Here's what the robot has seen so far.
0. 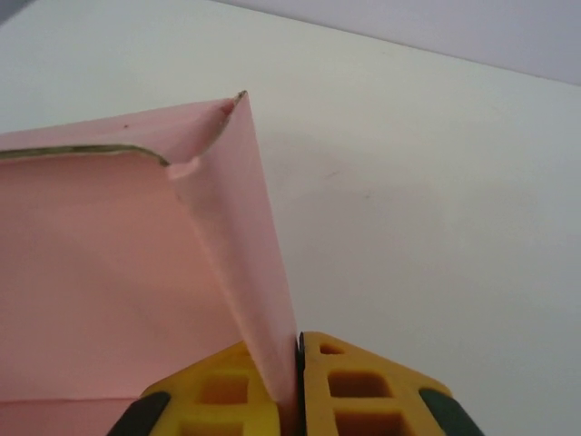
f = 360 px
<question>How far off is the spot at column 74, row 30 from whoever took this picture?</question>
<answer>approx. 0.478 meters</answer>
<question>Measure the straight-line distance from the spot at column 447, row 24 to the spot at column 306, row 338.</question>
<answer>approx. 0.435 meters</answer>
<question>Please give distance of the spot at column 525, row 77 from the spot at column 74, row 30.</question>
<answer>approx. 0.576 meters</answer>
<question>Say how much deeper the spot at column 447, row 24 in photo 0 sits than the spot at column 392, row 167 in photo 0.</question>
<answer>approx. 0.056 meters</answer>
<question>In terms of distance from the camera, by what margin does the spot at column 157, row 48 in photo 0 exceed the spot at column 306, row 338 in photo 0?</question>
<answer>approx. 0.365 meters</answer>
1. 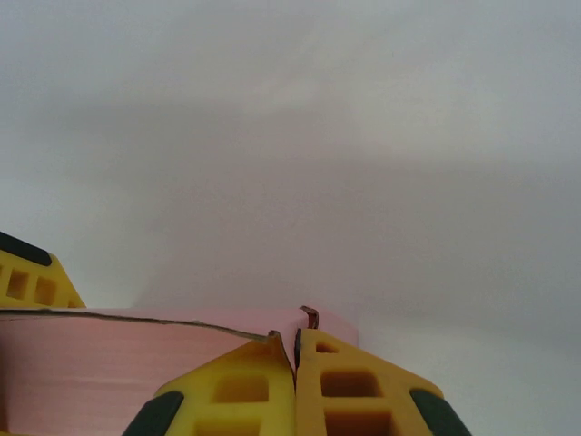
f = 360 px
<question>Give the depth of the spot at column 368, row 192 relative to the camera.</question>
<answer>approx. 0.208 meters</answer>
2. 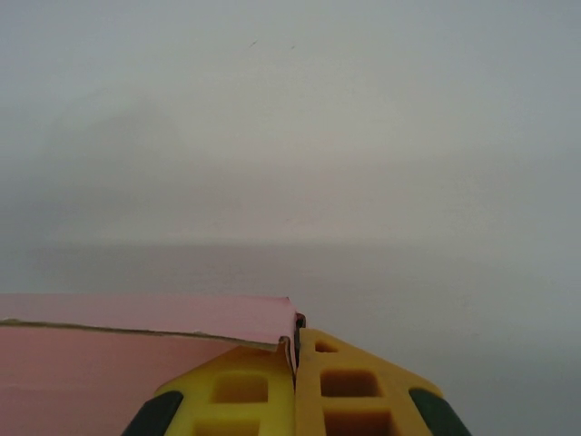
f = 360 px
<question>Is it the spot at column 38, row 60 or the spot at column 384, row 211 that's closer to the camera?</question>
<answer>the spot at column 384, row 211</answer>
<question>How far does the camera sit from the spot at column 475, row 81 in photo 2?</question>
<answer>approx. 0.276 meters</answer>
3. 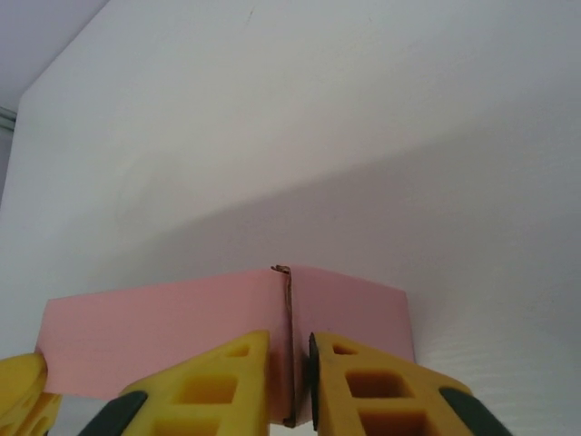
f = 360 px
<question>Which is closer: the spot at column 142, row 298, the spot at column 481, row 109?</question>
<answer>the spot at column 142, row 298</answer>
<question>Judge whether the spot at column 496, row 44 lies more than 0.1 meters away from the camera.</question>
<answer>yes</answer>
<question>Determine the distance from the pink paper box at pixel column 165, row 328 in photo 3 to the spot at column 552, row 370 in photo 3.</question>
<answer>approx. 0.141 meters</answer>
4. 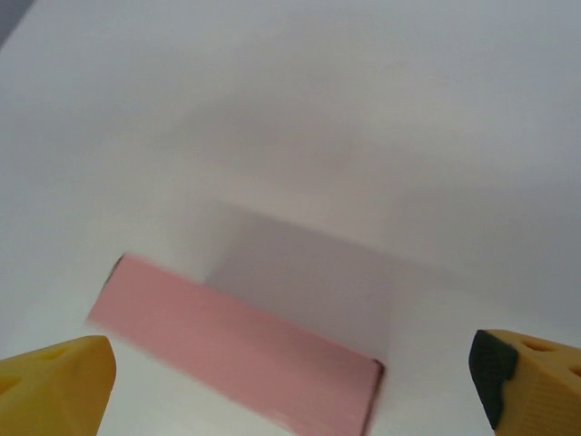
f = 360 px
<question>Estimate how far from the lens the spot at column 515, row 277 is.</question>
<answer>approx. 0.229 meters</answer>
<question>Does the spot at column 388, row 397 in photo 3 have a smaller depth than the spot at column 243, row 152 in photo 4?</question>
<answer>yes</answer>
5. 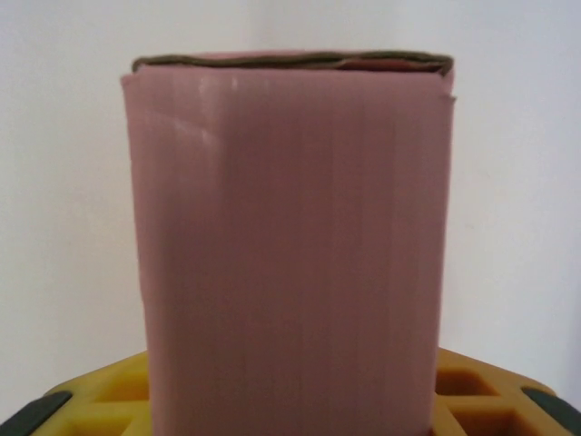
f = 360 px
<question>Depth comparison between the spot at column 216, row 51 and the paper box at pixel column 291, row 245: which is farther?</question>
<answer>the spot at column 216, row 51</answer>
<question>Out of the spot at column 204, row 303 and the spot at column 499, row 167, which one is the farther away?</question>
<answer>the spot at column 499, row 167</answer>
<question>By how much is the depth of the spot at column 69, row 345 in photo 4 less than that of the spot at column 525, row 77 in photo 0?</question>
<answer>0.319 meters</answer>
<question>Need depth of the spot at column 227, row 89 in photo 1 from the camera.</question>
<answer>approx. 0.258 meters</answer>
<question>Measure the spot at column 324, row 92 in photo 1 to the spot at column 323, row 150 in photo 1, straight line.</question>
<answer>approx. 0.042 meters</answer>
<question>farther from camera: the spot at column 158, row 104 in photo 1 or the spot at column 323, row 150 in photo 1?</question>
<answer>the spot at column 158, row 104 in photo 1</answer>
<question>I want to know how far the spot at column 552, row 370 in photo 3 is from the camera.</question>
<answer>approx. 0.132 meters</answer>
